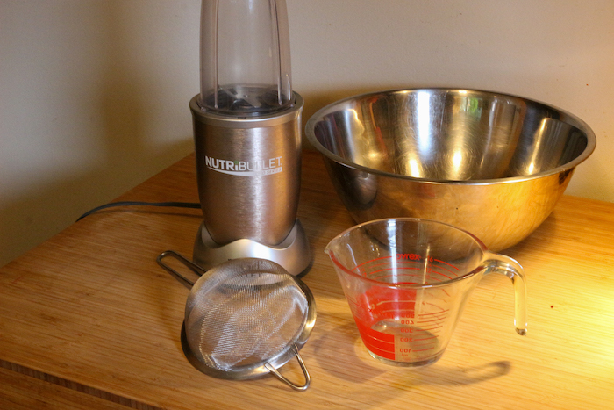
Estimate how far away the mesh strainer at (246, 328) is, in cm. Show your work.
Endpoints: (158, 256), (307, 388)
Real size: about 19.4 cm
Apparent size = sqrt((307 - 158)^2 + (388 - 256)^2) = 199 px
Focal length: about 540 px
Depth = focal length * real size / apparent size = 540 * 19.4 / 199 = 52.6 cm
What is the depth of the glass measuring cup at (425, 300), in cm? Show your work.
Endpoints: (341, 288), (526, 288)
Real size: about 17.7 cm
Apparent size = 526 - 341 = 185 px
Depth = focal length * real size / apparent size = 540 * 17.7 / 185 = 51.7 cm
